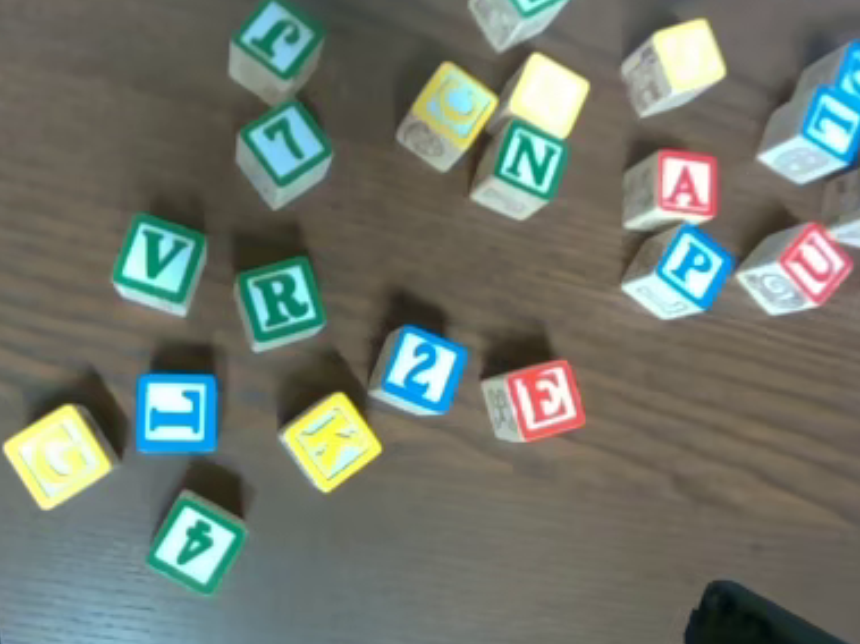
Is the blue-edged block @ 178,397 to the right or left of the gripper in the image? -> left
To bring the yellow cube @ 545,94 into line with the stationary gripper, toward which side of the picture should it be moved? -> left
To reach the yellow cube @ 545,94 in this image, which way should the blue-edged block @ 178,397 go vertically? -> up
